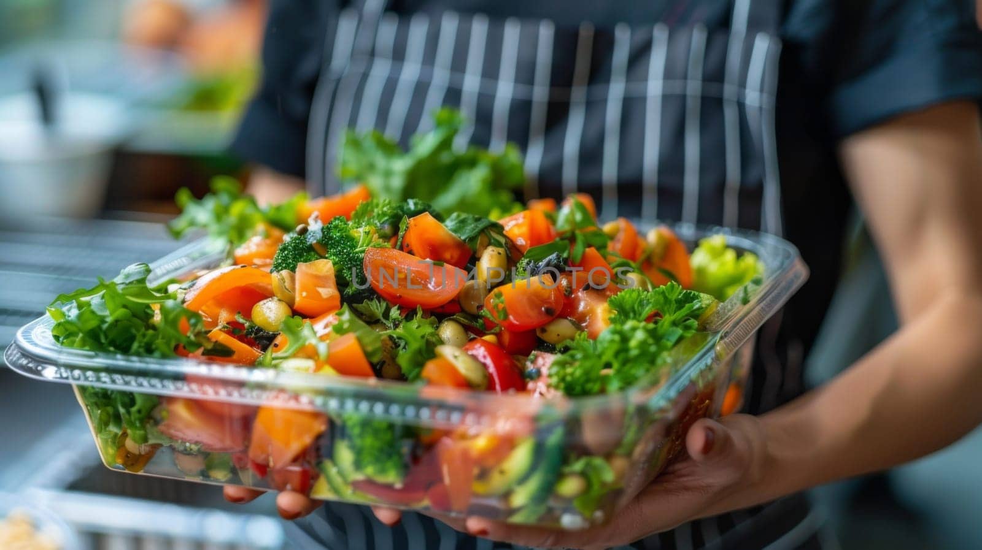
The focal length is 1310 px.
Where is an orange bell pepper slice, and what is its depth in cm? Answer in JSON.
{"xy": [227, 283], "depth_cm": 50.3}
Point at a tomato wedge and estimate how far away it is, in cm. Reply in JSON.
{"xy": [412, 278], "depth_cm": 49.5}
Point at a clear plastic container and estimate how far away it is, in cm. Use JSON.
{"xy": [417, 419], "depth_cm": 44.4}
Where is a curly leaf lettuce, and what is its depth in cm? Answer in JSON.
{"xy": [722, 268], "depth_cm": 61.1}
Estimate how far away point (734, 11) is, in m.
0.68
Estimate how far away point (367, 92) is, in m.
0.75
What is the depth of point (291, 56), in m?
0.77
